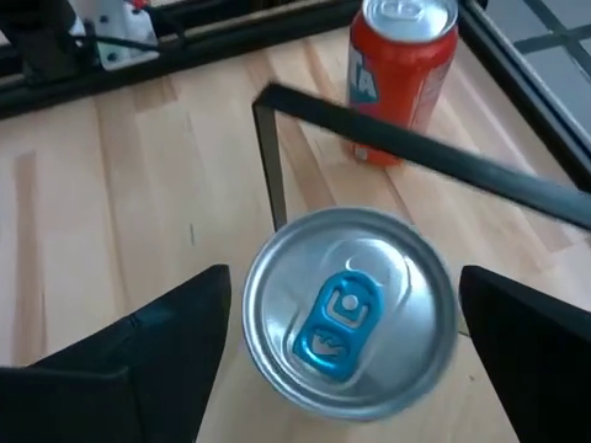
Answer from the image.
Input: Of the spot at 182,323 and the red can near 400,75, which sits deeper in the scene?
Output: The red can near 400,75.
